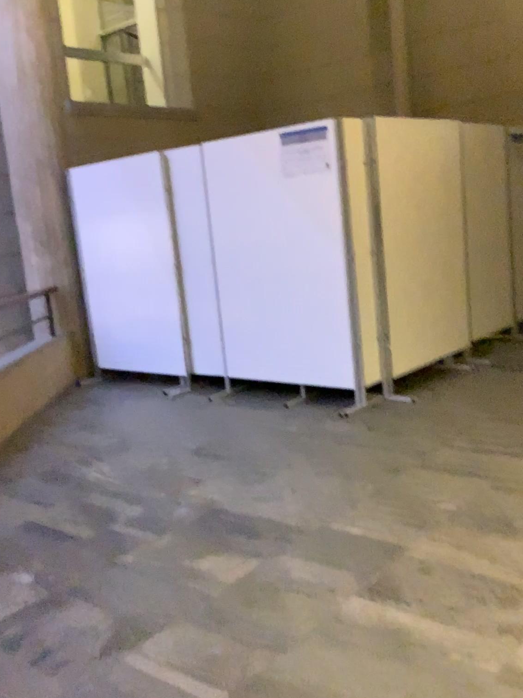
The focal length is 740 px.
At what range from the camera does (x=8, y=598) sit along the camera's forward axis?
297 cm

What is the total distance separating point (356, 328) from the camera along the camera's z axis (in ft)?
16.1

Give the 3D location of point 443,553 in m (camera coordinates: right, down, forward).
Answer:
(0.72, 0.80, 2.93)

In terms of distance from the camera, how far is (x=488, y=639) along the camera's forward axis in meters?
2.32

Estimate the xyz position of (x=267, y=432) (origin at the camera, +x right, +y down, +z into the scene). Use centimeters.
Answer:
(4, 54, 483)

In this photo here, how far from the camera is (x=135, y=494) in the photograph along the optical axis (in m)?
3.96

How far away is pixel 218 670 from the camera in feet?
7.64

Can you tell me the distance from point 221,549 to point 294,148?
2.84m

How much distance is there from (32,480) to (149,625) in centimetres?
193

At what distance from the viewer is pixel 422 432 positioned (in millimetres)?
4518

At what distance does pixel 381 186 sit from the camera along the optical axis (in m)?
4.88

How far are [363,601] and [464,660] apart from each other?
475mm

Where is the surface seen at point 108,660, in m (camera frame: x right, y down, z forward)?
(-0.50, 1.01, 2.45)

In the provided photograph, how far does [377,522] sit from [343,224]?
2.18 meters

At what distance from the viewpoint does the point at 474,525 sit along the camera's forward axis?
3159mm

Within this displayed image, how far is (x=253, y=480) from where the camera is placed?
399cm
